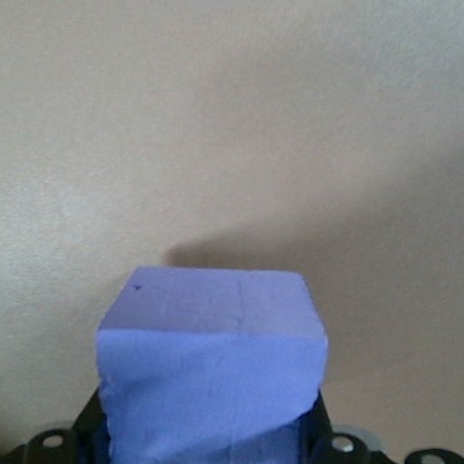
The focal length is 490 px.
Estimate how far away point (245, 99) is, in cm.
18.8
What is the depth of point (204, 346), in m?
0.123
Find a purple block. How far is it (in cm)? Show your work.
Location: (213, 355)
Opposite edges: (100, 394), (313, 400)
Size in the image = sqrt((313 - 100)**2 + (400 - 394)**2) = 213 px
Real size ~ 5.5 cm
Depth = focal length * real size / size in the image = 490 * 5.5 / 213 = 12.7 cm
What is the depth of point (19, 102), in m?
0.189
